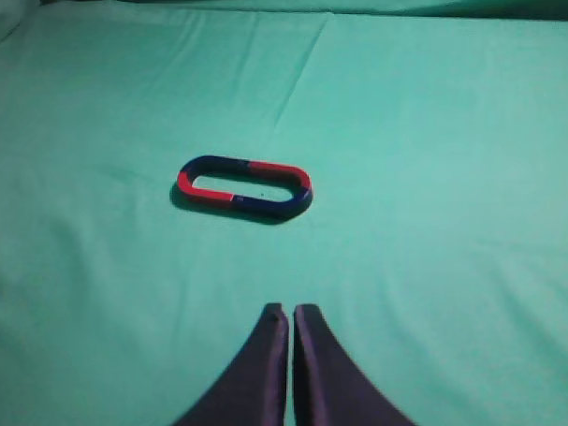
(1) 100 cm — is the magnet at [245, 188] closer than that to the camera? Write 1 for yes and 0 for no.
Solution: 1
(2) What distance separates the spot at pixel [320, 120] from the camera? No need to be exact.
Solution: 59 cm
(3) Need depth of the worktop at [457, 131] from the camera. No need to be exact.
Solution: 53 cm
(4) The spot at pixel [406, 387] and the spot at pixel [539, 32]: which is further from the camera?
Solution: the spot at pixel [539, 32]
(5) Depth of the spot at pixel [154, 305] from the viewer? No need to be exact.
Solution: 46 cm
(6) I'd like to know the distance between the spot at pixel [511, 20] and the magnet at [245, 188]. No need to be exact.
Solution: 44 cm
